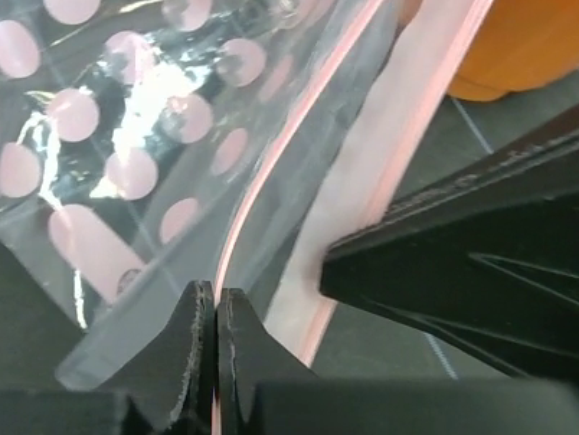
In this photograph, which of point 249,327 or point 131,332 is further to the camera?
point 131,332

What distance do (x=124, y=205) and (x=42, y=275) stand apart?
0.06 m

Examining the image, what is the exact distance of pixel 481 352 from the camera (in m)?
0.13

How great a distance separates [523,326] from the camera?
12.0 cm

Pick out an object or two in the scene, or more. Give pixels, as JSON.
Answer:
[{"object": "pink zipper", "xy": [267, 164]}]

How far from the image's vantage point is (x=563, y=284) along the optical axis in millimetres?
110

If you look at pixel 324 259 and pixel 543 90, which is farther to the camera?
pixel 543 90

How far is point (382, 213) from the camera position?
0.430 ft

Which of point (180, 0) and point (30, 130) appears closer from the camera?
point (30, 130)

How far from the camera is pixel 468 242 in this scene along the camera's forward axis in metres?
0.11

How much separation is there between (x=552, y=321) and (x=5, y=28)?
28.9 cm

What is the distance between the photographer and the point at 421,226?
117 mm

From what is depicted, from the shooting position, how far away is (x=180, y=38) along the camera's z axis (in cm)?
31.3

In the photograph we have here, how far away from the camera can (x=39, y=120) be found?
0.28 m

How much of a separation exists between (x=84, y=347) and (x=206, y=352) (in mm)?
173

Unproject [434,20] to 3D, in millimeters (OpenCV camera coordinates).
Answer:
(31, -43, 129)

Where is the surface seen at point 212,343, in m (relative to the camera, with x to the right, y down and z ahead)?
(-0.016, 0.026, 0.117)

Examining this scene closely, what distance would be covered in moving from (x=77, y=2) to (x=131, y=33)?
3.3 cm
